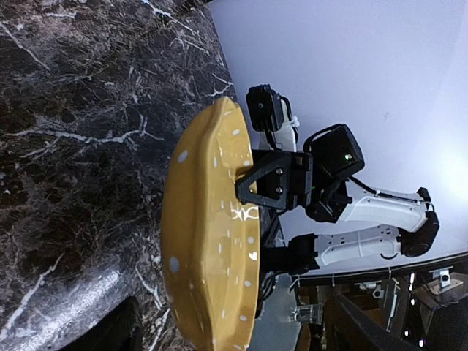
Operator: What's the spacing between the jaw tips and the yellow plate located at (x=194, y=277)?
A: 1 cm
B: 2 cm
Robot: B
